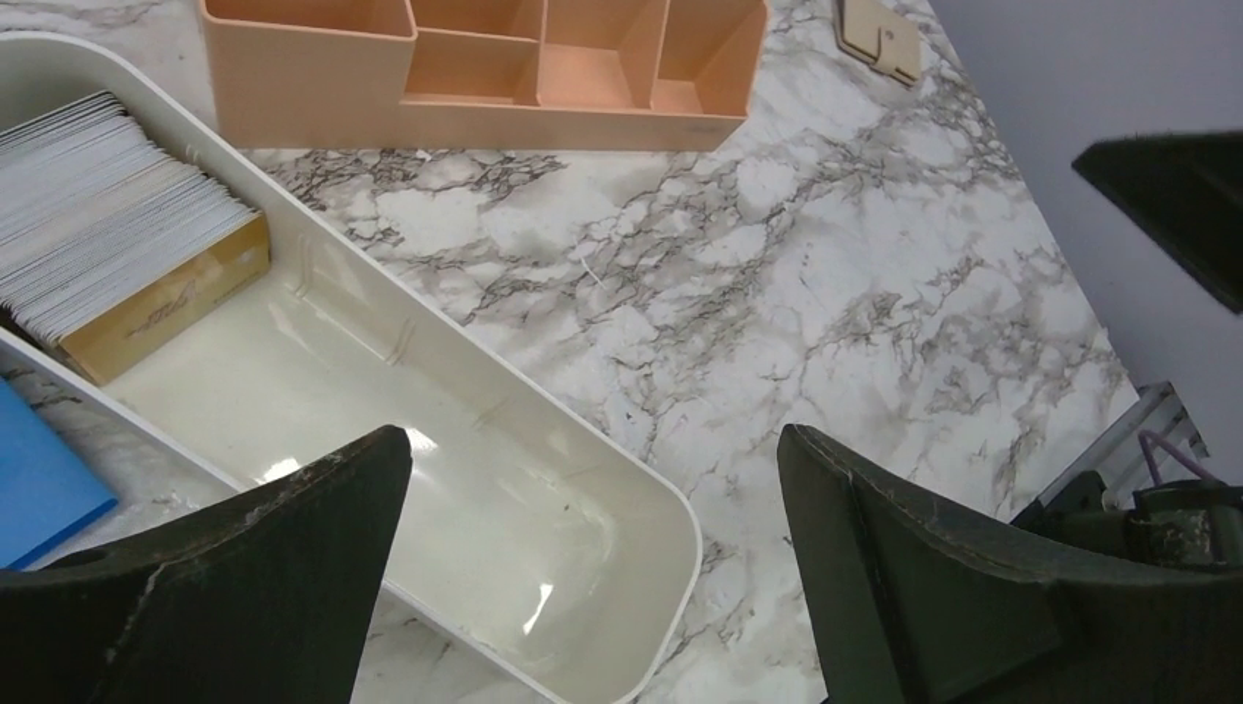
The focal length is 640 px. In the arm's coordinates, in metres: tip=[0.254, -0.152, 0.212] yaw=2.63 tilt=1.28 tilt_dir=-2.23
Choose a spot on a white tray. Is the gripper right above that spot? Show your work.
White tray: pixel (546, 556)
Going straight down, the gripper lands at: (435, 531)
Offset right in the picture ≈ 0.059 m
Offset up in the picture ≈ -0.011 m
Picture right, in the arm's axes = (cos(yaw), sin(yaw)) = (cos(2.63), sin(2.63)) = (-0.872, 0.490)
Picture up, in the arm's axes = (-sin(yaw), cos(yaw)) = (-0.490, -0.872)
Move = offset right × picture right + offset up × picture up = 0.059 × (-0.872, 0.490) + (-0.011) × (-0.490, -0.872) = (-0.046, 0.039) m
Goal = tip + move = (0.254, -0.152) + (-0.046, 0.039) = (0.208, -0.113) m
Distance to move = √((-0.046)² + 0.039²) = 0.060 m
Lined up (within 0.02 m)? 0.060 ≥ 0.02, so no
